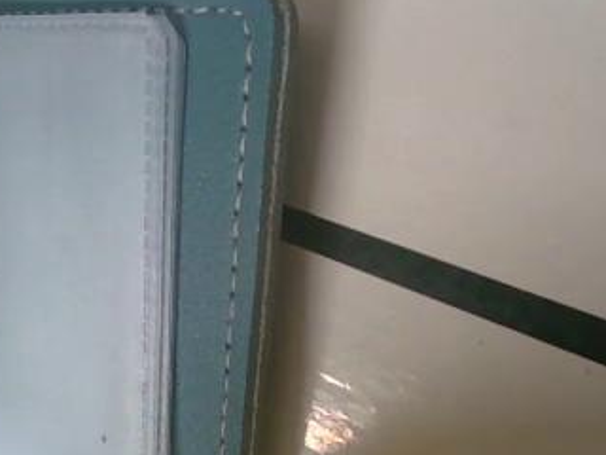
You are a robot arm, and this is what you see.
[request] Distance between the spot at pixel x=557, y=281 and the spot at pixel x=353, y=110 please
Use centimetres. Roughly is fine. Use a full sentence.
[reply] The 3D distance between the spot at pixel x=557, y=281 and the spot at pixel x=353, y=110 comes to 3 cm.
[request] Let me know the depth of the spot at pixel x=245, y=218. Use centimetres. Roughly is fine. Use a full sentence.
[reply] From the lens, the spot at pixel x=245, y=218 is about 8 cm away.
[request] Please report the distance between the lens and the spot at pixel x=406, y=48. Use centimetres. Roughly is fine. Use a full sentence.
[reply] From where the picture was taken, the spot at pixel x=406, y=48 is about 8 cm away.
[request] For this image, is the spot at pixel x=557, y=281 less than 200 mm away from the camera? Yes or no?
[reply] Yes.
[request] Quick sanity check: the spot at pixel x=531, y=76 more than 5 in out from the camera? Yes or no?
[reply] No.
